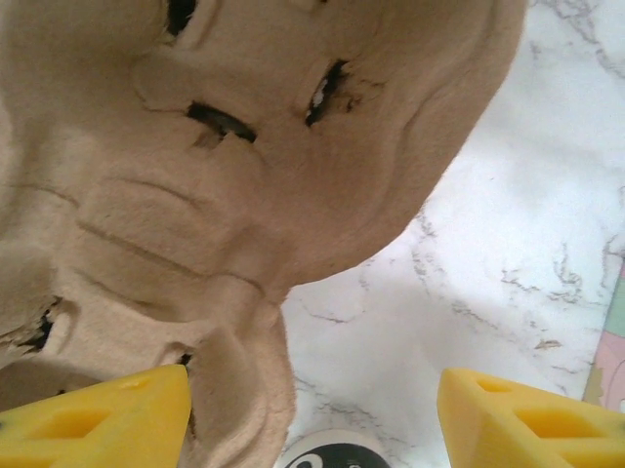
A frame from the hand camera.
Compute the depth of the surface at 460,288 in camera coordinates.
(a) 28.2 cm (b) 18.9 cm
b
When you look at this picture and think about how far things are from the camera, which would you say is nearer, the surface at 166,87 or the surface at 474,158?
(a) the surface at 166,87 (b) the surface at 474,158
a
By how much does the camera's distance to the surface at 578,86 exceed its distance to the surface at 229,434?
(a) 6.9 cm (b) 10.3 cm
a
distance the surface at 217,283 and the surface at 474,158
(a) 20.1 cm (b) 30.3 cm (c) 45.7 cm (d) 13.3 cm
d
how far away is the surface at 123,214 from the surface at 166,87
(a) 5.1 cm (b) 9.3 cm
a
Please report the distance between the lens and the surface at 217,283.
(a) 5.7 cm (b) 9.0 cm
b
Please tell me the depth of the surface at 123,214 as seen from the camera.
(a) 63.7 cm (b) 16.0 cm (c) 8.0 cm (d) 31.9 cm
c
